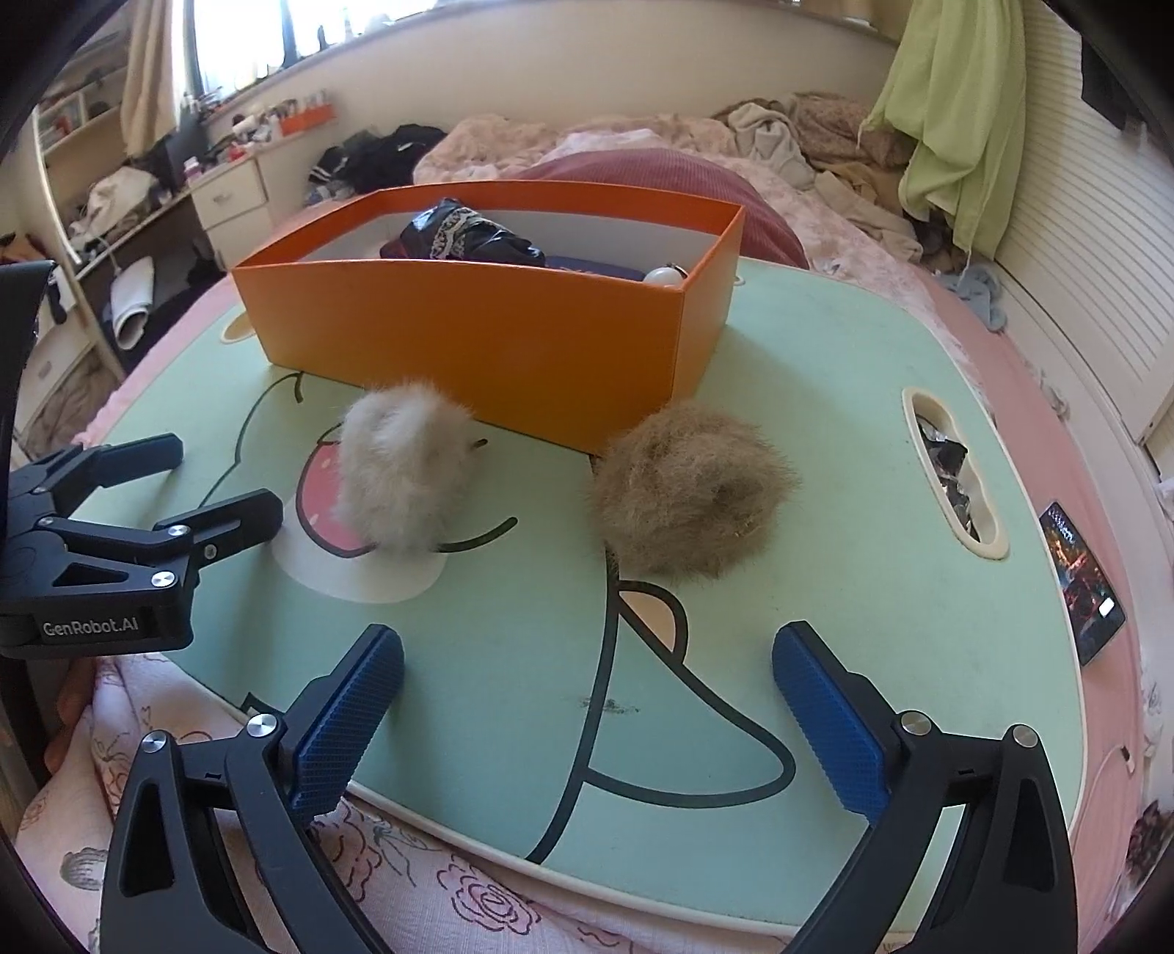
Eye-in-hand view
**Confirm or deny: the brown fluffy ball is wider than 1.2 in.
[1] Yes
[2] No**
[1]

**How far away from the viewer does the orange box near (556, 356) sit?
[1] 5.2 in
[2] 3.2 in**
[1]

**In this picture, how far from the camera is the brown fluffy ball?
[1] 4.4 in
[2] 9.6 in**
[1]

